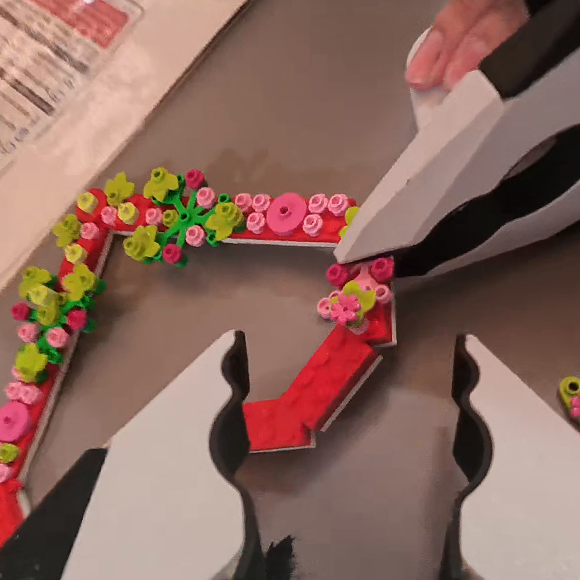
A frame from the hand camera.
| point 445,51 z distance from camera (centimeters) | 15.1 |
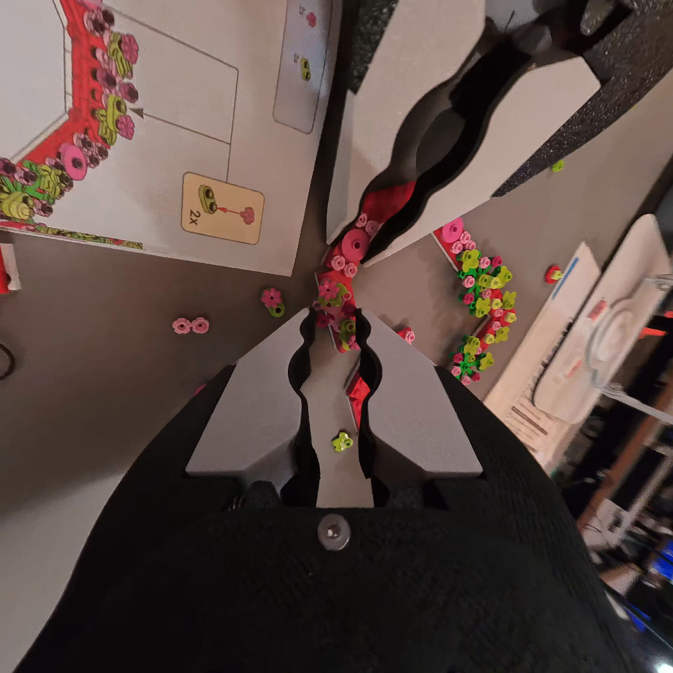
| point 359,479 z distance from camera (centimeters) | 22.6 |
